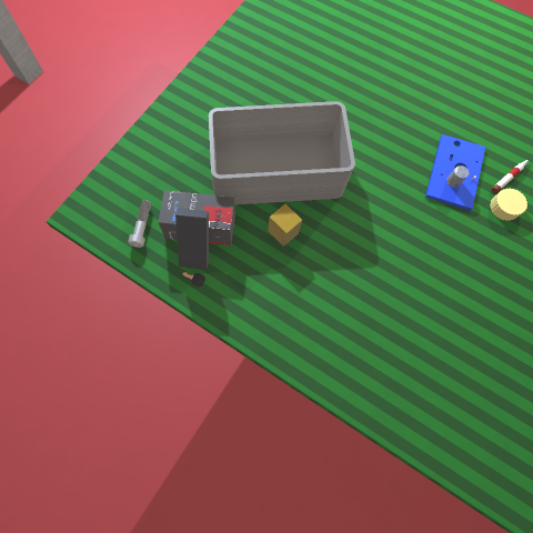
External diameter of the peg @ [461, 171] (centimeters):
2.9
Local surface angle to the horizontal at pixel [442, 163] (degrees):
1
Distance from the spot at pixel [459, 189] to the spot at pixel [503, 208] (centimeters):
9.1
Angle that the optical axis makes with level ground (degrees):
70
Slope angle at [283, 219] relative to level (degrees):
1
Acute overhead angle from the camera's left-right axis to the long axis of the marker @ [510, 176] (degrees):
42
